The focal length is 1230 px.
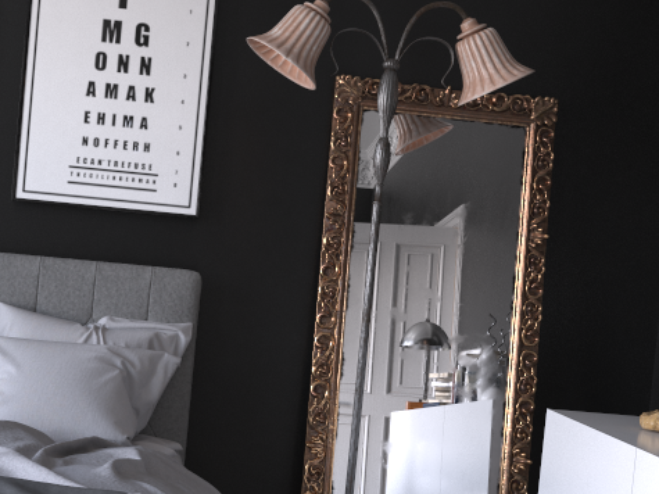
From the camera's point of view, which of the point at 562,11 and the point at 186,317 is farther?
the point at 562,11

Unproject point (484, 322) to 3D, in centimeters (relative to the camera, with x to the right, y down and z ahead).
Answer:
(67, 33, 536)

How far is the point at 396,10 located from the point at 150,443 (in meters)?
2.15

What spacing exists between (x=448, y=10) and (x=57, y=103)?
5.69ft

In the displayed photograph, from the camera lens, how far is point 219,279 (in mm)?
5301

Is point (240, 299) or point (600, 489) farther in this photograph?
point (240, 299)

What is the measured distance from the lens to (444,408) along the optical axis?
5.30m

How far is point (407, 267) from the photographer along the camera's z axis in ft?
17.5

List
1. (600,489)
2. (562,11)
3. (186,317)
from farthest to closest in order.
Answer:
(562,11)
(186,317)
(600,489)

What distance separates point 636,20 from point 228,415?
2.51 m

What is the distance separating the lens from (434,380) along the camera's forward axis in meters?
5.30

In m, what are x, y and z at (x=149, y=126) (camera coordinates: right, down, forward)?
(-0.76, -0.51, 5.21)

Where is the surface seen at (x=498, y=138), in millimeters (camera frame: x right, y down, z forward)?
(737, -473, 5430)

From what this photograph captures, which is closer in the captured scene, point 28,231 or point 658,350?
point 28,231

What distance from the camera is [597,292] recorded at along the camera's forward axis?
18.2ft

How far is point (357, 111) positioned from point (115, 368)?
1.56 meters

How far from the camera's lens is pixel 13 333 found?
4839 mm

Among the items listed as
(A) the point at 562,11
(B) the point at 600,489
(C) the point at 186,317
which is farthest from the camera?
(A) the point at 562,11

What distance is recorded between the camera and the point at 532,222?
17.7ft

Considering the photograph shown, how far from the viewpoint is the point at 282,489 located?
211 inches

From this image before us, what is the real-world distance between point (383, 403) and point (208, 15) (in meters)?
1.80

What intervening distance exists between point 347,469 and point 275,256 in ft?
3.52

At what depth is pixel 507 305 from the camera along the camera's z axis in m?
5.38
